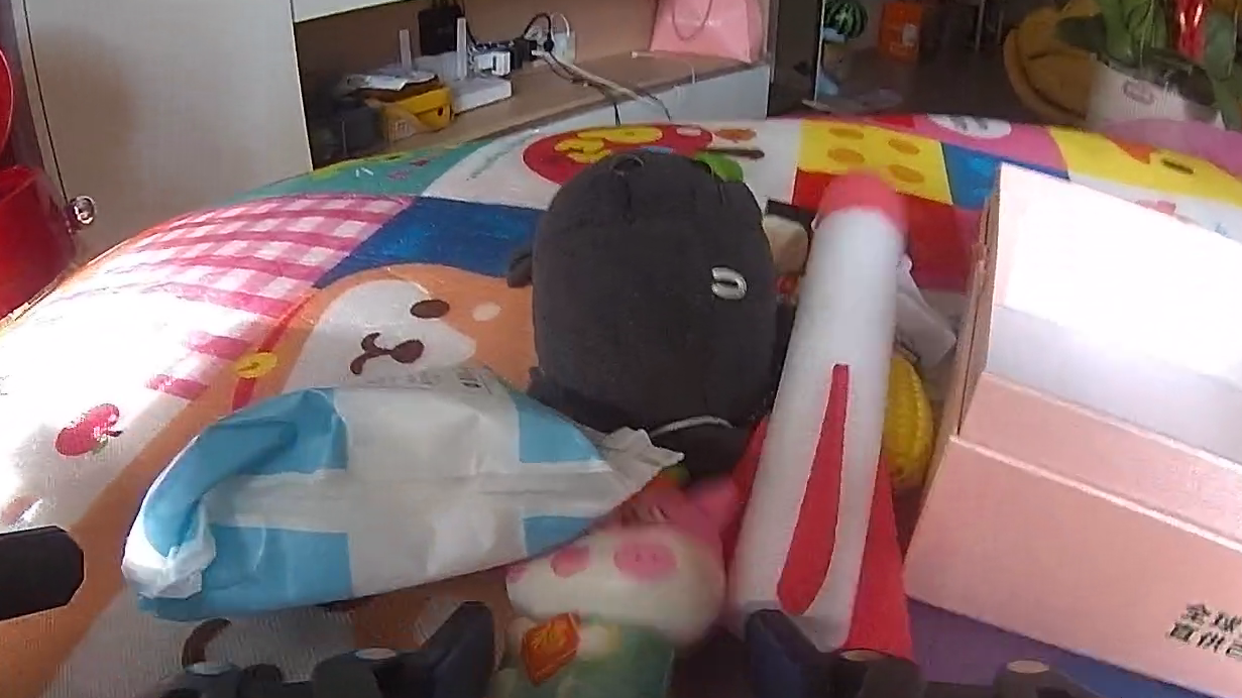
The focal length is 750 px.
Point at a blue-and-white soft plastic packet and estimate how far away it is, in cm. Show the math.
Pixel: (384, 498)
Opposite edges: (379, 384), (413, 586)
Span in the image = sqrt((413 - 379)^2 + (586 - 384)^2) = 205 px
True span: about 4.1 cm
Depth = focal length * true span / span in the image = 750 * 4.1 / 205 = 15.0 cm
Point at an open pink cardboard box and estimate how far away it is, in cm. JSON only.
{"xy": [1141, 529], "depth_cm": 13.8}
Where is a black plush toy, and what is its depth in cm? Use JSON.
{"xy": [657, 297], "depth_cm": 18.5}
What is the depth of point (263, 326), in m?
0.29
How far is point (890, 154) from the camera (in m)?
0.44
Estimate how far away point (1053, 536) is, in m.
0.15
